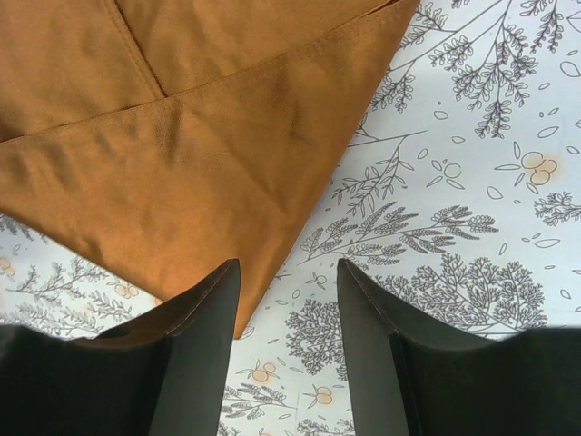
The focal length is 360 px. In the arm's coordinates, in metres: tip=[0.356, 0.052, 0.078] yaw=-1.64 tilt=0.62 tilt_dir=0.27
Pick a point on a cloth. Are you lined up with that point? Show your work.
Cloth: pixel (176, 132)
Going straight down, the gripper lands at: (314, 223)
Gap right in the picture ~ -0.081 m
Gap up in the picture ~ 0.052 m
Picture right, in the arm's axes = (cos(yaw), sin(yaw)) = (cos(-1.64), sin(-1.64)) = (-0.069, -0.998)
Picture up, in the arm's axes = (-sin(yaw), cos(yaw)) = (0.998, -0.069)
Move = gap right * picture right + gap up * picture up = -0.081 * (-0.069, -0.998) + 0.052 * (0.998, -0.069) = (0.057, 0.077) m
New position = tip + move = (0.356, 0.052) + (0.057, 0.077) = (0.413, 0.129) m
Length of the move = sqrt(0.057**2 + 0.077**2) = 0.096 m
Lined up (within 0.02 m)? 0.096 >= 0.02, so no
